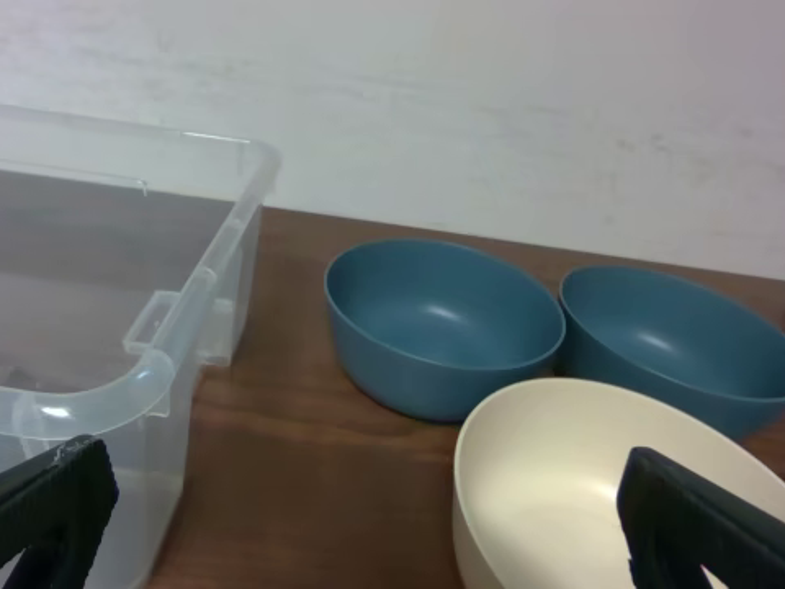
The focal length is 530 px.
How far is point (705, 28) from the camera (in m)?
0.519
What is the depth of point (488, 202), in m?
0.610
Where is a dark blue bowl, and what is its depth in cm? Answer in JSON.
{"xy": [448, 326], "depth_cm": 44.4}
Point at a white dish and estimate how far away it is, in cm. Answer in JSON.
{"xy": [553, 431], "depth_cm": 29.9}
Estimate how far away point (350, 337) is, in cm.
33.2
